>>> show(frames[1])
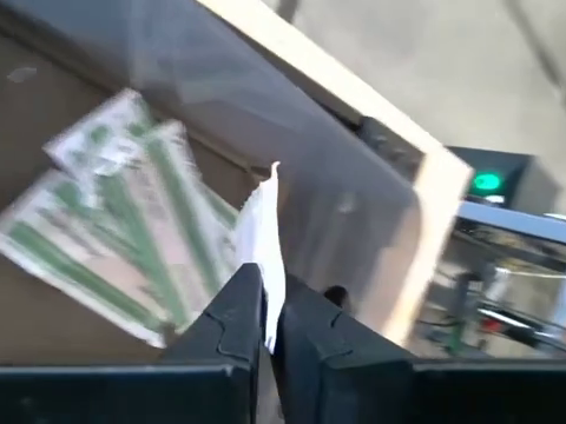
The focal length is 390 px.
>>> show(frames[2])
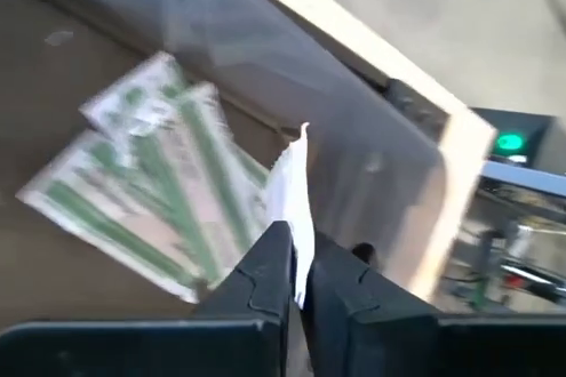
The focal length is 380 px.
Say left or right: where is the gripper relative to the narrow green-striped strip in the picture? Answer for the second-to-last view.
Right
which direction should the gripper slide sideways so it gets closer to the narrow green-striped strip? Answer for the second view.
Left
